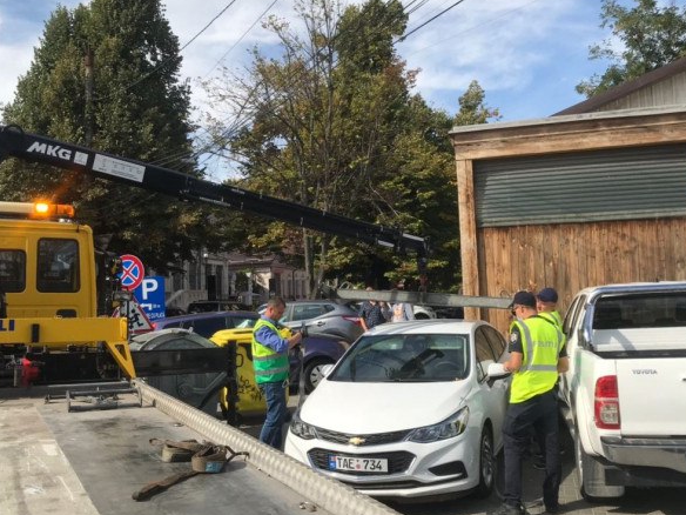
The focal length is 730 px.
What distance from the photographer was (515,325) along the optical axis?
6052 millimetres

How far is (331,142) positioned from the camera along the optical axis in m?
23.8

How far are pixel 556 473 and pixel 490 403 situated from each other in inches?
40.7

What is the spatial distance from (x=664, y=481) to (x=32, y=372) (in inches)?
193

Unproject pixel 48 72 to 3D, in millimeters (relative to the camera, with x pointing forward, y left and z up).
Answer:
(29145, 11798, 7418)

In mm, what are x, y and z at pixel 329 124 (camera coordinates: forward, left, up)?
(23272, 432, 4242)

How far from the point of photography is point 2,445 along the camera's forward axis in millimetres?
4248

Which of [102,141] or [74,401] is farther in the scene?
[102,141]

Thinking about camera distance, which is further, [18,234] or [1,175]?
[1,175]

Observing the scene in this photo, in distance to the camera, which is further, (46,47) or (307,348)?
(46,47)

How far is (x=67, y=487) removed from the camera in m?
3.53

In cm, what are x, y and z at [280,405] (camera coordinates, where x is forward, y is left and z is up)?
(748, 64, -150)

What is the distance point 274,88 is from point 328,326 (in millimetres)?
9677

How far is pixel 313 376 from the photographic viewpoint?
507 inches

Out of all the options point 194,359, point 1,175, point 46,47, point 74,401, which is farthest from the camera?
point 46,47

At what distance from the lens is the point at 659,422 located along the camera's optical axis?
5.21 m

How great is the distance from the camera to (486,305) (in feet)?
29.3

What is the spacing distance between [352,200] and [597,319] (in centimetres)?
1800

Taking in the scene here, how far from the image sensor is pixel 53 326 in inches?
228

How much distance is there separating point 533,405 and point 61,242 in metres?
4.72

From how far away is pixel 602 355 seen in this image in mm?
5672

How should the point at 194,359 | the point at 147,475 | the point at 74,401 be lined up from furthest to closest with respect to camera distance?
the point at 194,359 > the point at 74,401 > the point at 147,475

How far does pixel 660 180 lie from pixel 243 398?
256 inches
